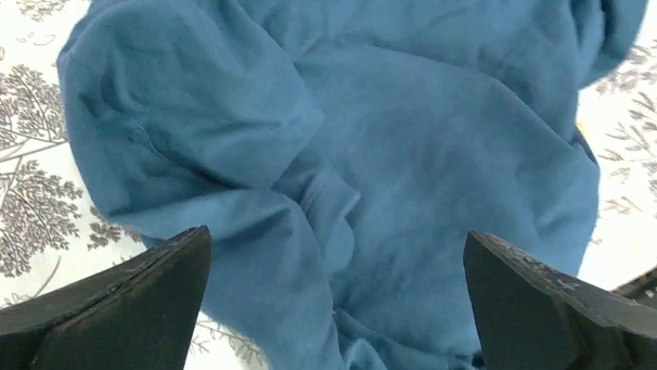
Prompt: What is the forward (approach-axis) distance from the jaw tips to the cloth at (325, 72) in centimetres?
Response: 15.4cm.

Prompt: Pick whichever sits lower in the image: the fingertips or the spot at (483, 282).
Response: The spot at (483, 282).

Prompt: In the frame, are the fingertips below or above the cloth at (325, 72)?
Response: Below.

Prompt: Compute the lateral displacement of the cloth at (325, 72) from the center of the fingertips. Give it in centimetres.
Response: 0.8cm left.

